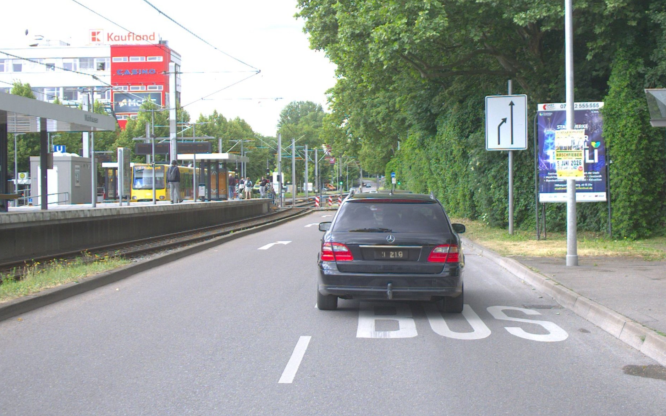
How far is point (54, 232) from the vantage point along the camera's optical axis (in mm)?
31431

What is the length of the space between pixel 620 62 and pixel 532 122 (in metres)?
3.11

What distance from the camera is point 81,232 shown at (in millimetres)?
33792

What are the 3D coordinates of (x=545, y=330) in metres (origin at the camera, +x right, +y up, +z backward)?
(2.35, -1.35, -13.42)

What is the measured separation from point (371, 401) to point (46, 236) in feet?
75.8

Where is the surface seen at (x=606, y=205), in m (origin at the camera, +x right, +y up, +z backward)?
(8.06, 0.08, -35.90)

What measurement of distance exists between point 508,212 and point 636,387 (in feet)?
98.8

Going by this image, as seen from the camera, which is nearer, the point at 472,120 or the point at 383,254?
the point at 383,254

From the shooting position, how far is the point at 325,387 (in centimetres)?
944

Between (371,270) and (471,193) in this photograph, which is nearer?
(371,270)

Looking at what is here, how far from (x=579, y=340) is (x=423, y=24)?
854 inches

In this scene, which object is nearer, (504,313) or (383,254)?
(383,254)

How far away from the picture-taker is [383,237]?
13.7 meters

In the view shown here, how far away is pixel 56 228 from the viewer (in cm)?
3147

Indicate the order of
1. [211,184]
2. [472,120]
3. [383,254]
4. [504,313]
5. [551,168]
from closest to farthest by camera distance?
[383,254], [504,313], [551,168], [472,120], [211,184]

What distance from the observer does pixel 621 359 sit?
443 inches

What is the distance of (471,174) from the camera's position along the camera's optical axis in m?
48.7

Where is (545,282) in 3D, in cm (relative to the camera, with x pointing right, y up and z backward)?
(333, -115, -1907)

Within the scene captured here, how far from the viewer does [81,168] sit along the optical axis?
62.8 metres

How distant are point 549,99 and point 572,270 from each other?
59.3 feet

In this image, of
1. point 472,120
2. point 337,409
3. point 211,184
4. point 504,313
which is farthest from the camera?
point 211,184

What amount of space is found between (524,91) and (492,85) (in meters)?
3.39

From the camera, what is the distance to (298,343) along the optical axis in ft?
39.8
